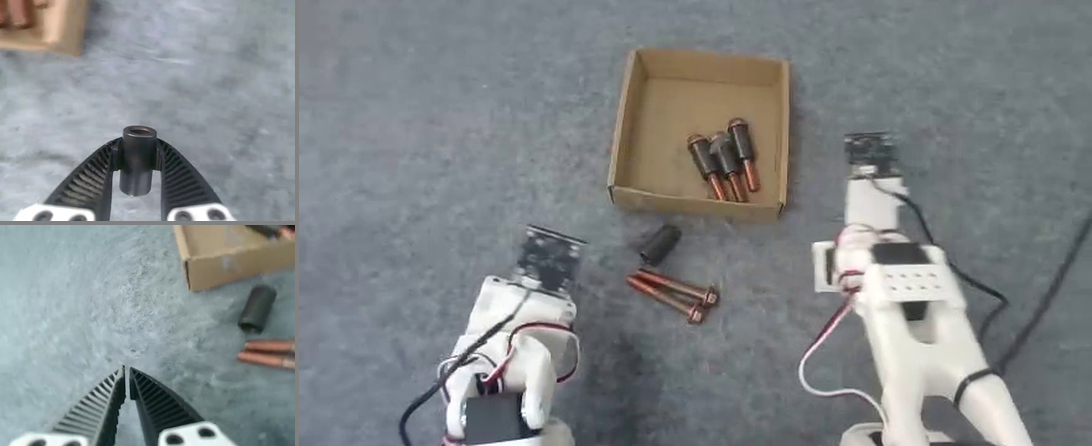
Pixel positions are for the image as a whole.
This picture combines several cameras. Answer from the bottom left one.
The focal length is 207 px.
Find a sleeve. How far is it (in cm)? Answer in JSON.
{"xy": [256, 308], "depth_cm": 14.8}
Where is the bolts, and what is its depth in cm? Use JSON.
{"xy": [267, 359], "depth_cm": 13.7}
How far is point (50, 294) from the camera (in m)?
0.240
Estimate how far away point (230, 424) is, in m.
0.137
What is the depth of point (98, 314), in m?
0.206
